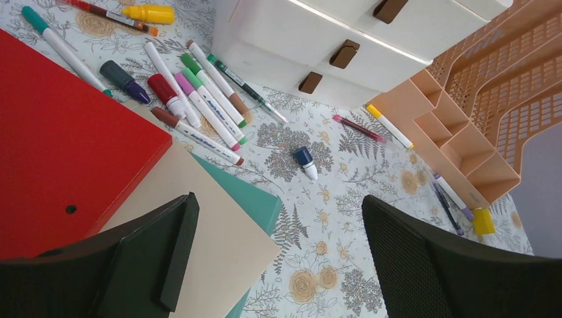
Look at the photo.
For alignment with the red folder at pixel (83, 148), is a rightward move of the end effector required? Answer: No
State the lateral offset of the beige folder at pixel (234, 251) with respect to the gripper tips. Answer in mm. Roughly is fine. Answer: 49 millimeters to the left
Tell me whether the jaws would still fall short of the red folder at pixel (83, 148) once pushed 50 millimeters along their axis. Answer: Yes
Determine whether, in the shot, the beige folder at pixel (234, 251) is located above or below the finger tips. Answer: Below
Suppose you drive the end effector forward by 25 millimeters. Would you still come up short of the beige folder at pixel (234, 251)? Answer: Yes
